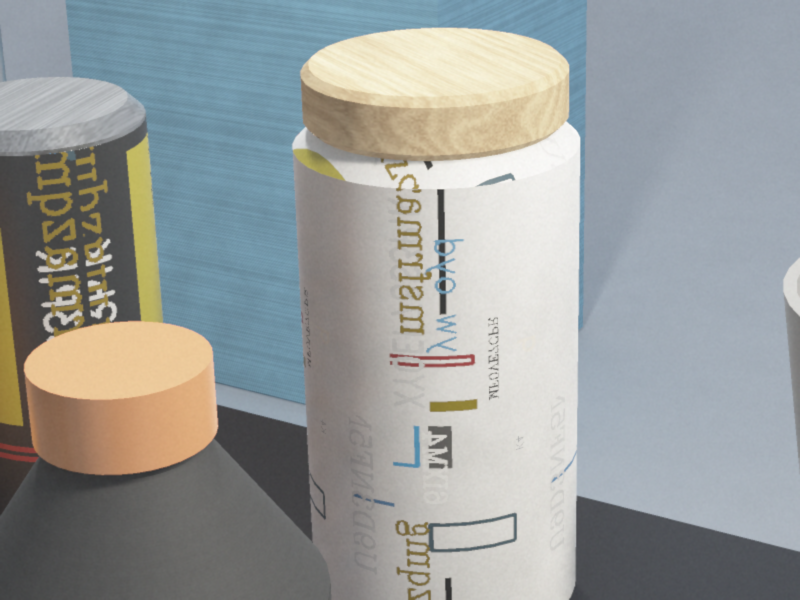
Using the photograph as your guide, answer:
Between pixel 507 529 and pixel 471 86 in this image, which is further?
pixel 507 529

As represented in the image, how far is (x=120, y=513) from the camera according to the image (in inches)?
11.61

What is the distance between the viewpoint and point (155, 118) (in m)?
2.076

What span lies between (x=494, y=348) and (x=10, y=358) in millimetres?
120

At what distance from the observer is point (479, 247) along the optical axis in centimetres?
42.6

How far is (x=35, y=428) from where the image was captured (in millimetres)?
298

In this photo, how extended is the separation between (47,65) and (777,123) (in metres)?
1.334

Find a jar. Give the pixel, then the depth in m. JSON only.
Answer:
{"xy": [440, 314], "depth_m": 0.431}

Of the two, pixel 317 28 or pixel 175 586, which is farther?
pixel 317 28

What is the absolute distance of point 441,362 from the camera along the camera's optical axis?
0.436 meters

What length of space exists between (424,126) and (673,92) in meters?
2.830

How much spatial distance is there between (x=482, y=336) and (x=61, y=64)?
122.95 inches

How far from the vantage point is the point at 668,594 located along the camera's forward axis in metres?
0.497

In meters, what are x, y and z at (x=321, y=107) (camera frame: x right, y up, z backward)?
(-0.018, 0.044, -0.430)

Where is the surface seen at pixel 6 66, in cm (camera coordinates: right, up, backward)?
(-72.2, 42.9, -345.7)

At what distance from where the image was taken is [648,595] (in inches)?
19.57

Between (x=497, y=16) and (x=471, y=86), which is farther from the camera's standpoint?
(x=497, y=16)

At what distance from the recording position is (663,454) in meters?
1.981
